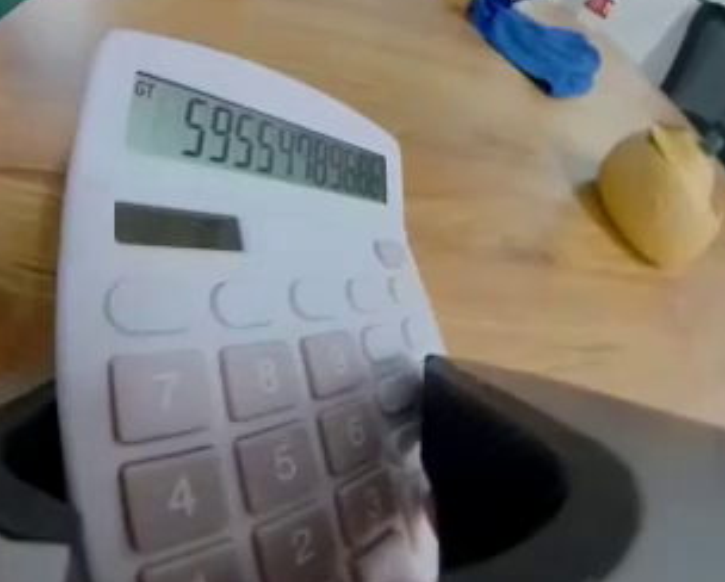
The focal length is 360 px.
1. Measure the straight-line distance from the crumpled blue cloth near (535, 44) to the surface at (208, 5). (in cm) Format: JSON
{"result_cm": 36.9}
2. Which is closer to where the photo was taken from, the crumpled blue cloth near (535, 44) or the surface at (339, 22)? Format: JSON
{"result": "surface at (339, 22)"}
3. what's the real distance the surface at (339, 22) to the surface at (449, 146)
(in cm) Format: JSON
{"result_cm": 15.9}
